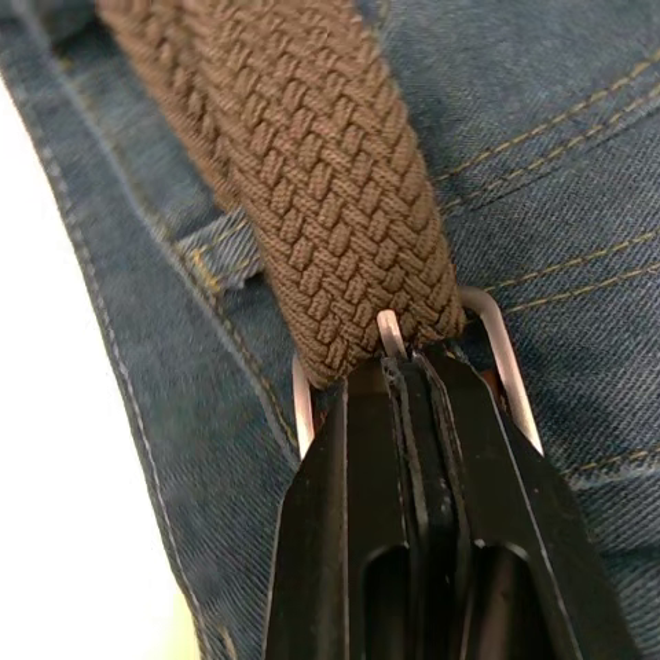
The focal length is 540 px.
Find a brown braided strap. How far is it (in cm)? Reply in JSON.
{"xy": [318, 140], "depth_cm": 8.2}
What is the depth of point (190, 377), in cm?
11.3
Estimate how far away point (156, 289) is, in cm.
11.8
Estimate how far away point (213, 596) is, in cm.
10.2
